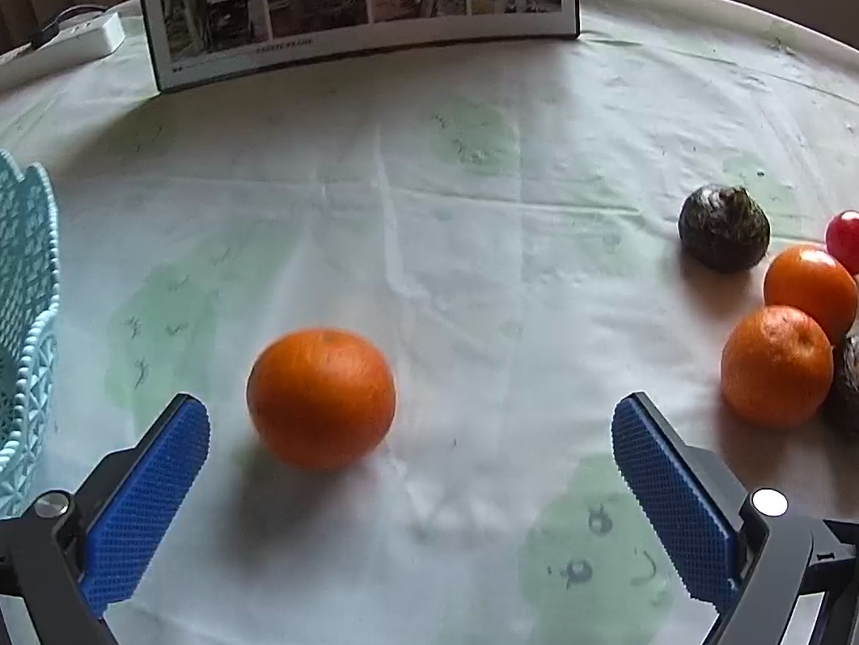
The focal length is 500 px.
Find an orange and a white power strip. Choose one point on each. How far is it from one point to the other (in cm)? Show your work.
Orange: at (319, 392), depth ≈ 11.4 cm
White power strip: at (90, 40), depth ≈ 34.9 cm
Offset in the image plane ≈ 34.9 cm
Depth offset = 34.9 - 11.4 = 23.5 cm
Straight-line distance = √(offset in the image plane² + depth offset²) = √(34.9² + 23.5²) = 42.1 cm
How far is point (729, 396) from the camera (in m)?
0.126
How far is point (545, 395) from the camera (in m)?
0.141
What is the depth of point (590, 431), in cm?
13.2
